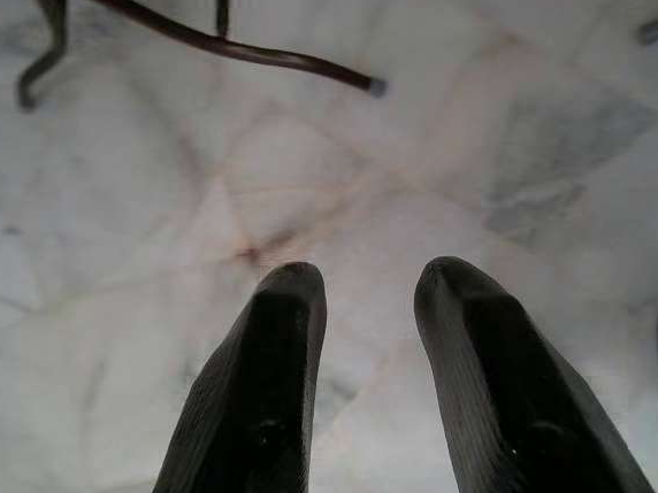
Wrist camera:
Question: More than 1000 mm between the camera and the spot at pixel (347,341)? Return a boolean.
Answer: false

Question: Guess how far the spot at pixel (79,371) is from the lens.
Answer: approximately 833 mm

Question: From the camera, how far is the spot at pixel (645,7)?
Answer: approximately 731 mm

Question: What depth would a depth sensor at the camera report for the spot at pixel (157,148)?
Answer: approximately 823 mm

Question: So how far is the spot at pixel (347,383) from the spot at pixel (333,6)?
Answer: approximately 613 mm

